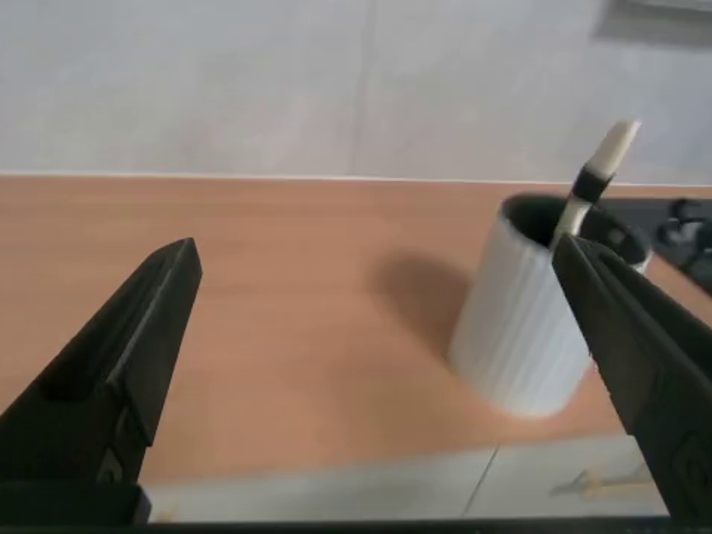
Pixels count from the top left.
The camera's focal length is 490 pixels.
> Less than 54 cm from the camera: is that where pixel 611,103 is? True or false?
False.
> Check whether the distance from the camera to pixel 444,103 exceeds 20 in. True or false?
True.
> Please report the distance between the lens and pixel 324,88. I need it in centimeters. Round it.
It's about 86 cm away.
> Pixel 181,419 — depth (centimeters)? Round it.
46 cm from the camera.
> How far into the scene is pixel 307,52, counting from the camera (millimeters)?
Pixel 307,52 sits about 816 mm away.
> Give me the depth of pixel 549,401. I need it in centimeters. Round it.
53 cm or so.
